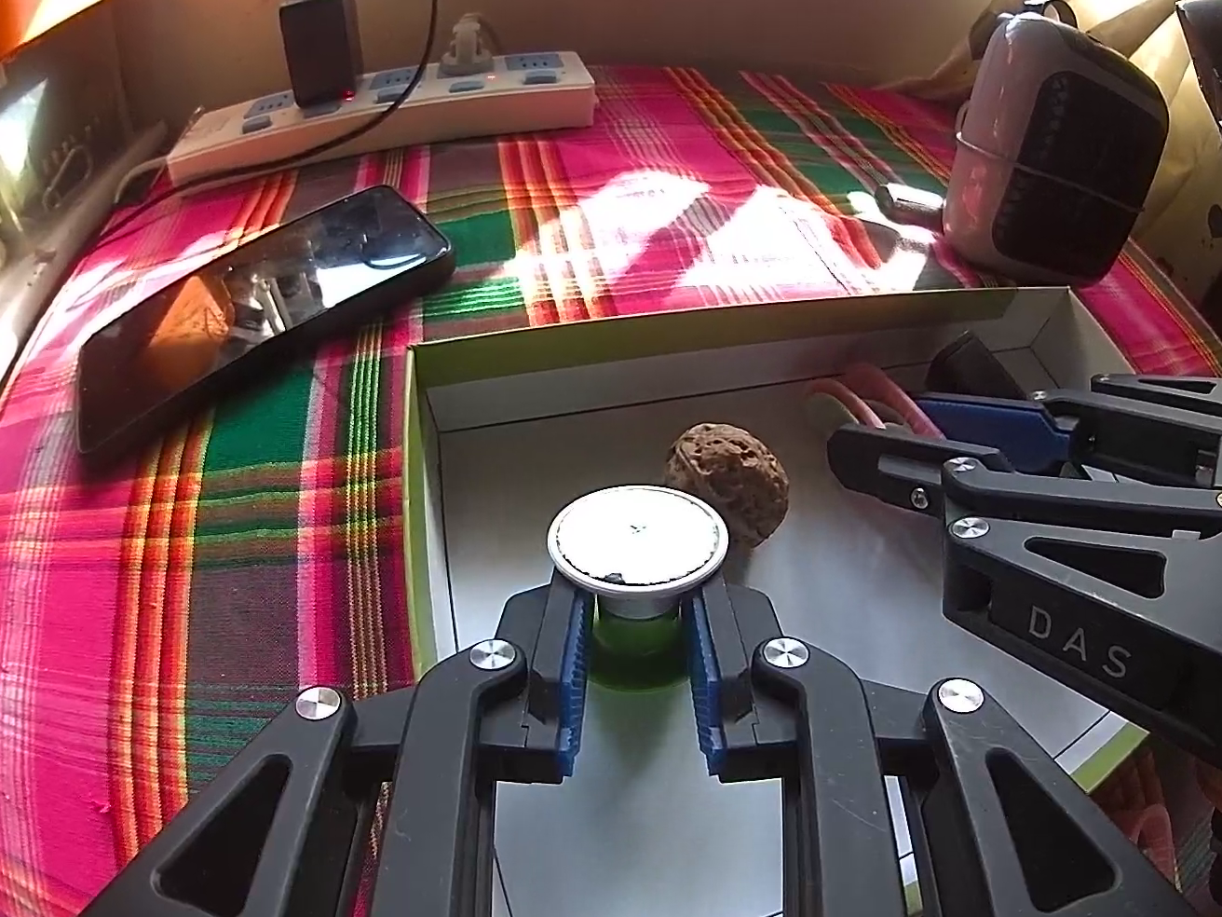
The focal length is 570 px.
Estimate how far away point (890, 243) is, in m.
0.248
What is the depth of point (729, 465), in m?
0.126
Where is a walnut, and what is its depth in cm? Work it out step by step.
Location: (729, 474)
Edges: (683, 433), (779, 526)
Size in the image = √((779 - 683)² + (526 - 433)²) = 134 px
Actual size ≈ 3.2 cm
Depth = focal length × actual size / size in the image = 570 × 3.2 / 134 = 13.6 cm
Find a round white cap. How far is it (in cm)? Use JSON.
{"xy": [638, 539], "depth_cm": 10.3}
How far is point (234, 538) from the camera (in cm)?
12.9
